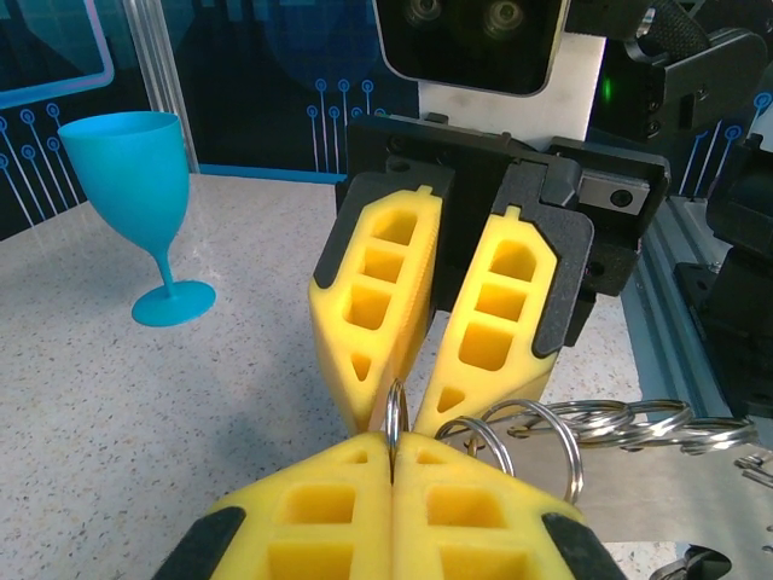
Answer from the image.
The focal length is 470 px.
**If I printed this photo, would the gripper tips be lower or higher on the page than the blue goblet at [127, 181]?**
lower

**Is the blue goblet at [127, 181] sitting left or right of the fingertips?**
left

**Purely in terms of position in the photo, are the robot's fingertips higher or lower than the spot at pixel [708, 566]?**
higher

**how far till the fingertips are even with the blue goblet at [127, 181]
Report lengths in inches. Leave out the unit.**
11

